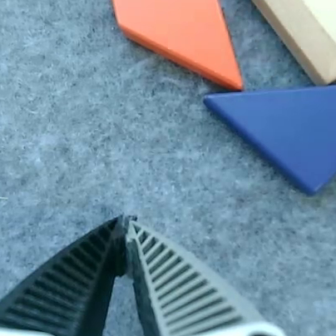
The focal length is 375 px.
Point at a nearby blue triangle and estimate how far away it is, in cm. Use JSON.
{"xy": [315, 132], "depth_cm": 12.0}
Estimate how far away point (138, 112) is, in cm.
13.9
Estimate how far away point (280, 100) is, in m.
0.122
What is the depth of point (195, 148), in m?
0.135
